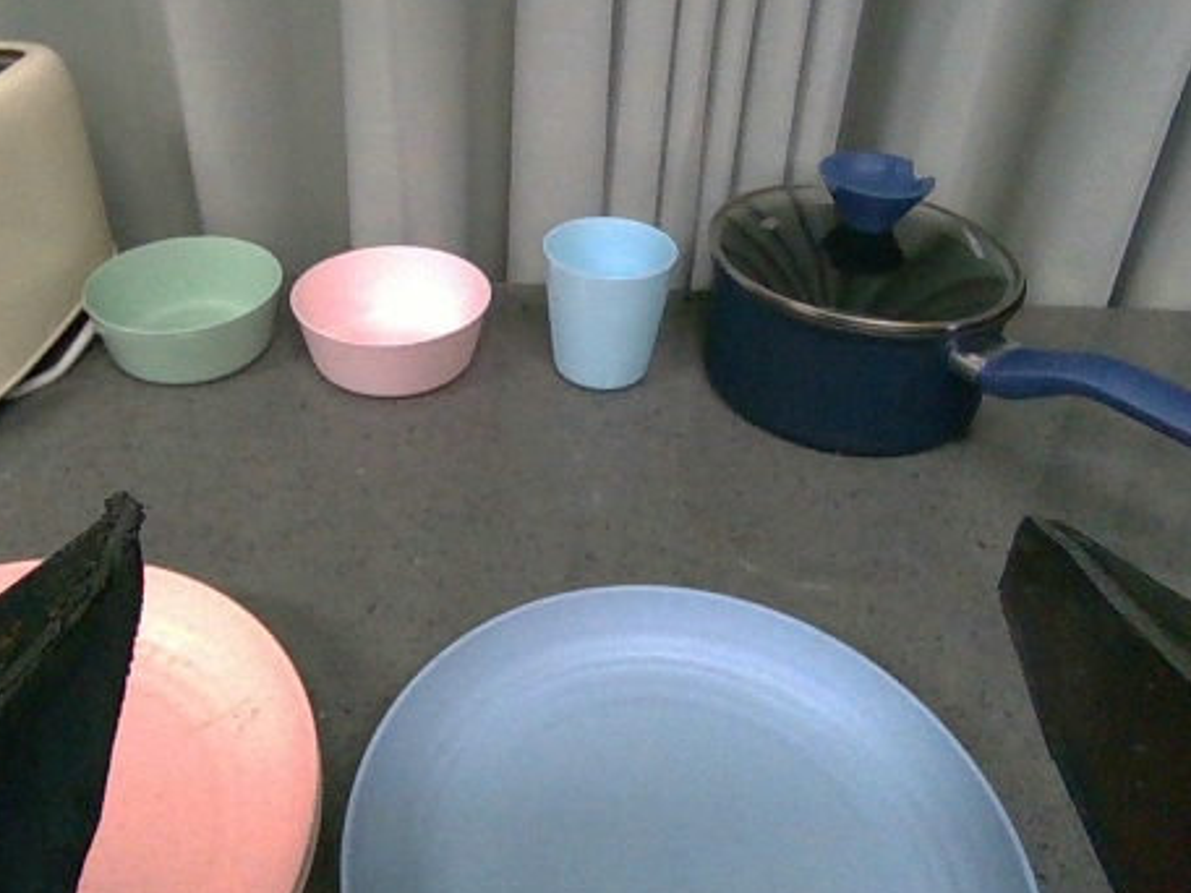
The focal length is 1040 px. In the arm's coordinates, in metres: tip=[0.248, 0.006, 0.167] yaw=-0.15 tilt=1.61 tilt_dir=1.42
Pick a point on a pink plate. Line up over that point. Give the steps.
Pink plate: pixel (210, 716)
Where the gripper would land: below the image
Gap right in the image ≈ -0.120 m
Gap up in the image ≈ 0.203 m
Image right, in the arm's axes = (cos(yaw), sin(yaw)) = (cos(-0.15), sin(-0.15)) = (0.989, -0.149)
Image up, in the arm's axes = (-sin(yaw), cos(yaw)) = (0.149, 0.989)
Move = gap right * image right + gap up * image up = -0.120 * (0.989, -0.149) + 0.203 * (0.149, 0.989) = (-0.088, 0.219) m
Goal = tip + move = (0.248, 0.006) + (-0.088, 0.219) = (0.160, 0.225) m
Length of the move = sqrt((-0.088)^2 + 0.219^2) = 0.236 m
Lined up already (within 0.02 m)? 0.236 >= 0.02, so no
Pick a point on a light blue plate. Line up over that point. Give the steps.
Light blue plate: pixel (690, 787)
Where the gripper would land: below the image
Gap right in the image ≈ 0.062 m
Gap up in the image ≈ 0.179 m
Image right, in the arm's axes = (cos(yaw), sin(yaw)) = (cos(-0.15), sin(-0.15)) = (0.989, -0.149)
Image up, in the arm's axes = (-sin(yaw), cos(yaw)) = (0.149, 0.989)
Move = gap right * image right + gap up * image up = 0.062 * (0.989, -0.149) + 0.179 * (0.149, 0.989) = (0.088, 0.168) m
Goal = tip + move = (0.248, 0.006) + (0.088, 0.168) = (0.336, 0.174) m
Length of the move = sqrt(0.088^2 + 0.168^2) = 0.190 m
Lined up already (within 0.02 m)? 0.190 >= 0.02, so no
